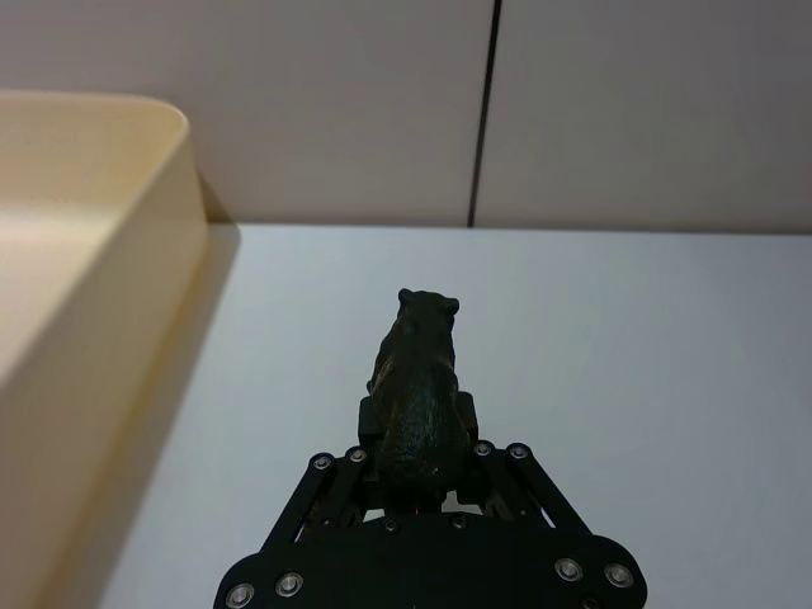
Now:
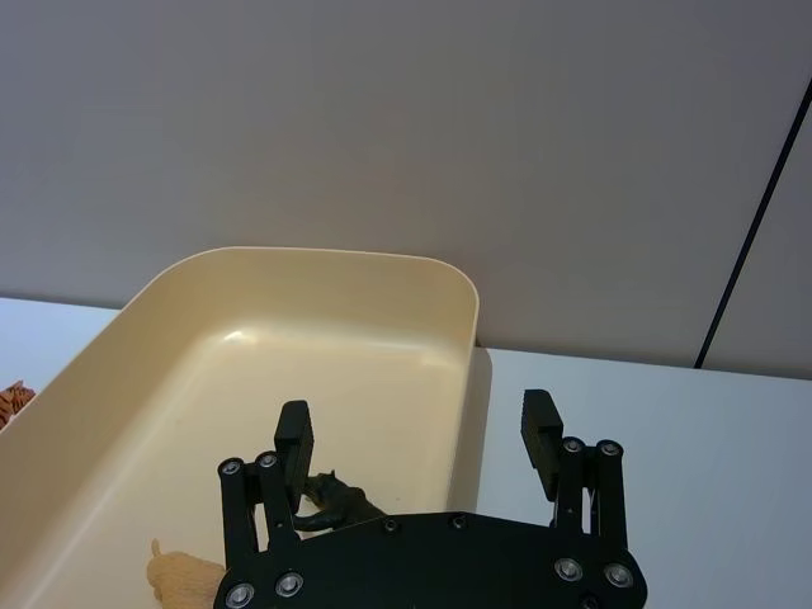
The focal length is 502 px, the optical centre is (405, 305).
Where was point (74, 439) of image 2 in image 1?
out of view
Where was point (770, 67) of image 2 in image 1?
out of view
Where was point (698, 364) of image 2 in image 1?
[470, 223]
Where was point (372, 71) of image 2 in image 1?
out of view
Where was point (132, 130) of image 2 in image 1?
out of view
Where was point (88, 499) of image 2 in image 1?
out of view
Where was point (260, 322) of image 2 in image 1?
out of view
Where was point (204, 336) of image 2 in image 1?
out of view
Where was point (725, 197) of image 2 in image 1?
out of view
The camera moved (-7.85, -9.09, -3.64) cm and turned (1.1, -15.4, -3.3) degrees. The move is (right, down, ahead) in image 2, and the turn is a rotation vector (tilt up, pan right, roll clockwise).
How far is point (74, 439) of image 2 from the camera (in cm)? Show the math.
Match in image 1: out of view, so can't triangulate
Depth ≈ 31.3 cm
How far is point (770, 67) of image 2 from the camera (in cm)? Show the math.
Match in image 1: out of view, so can't triangulate
Depth ≈ 22.5 cm
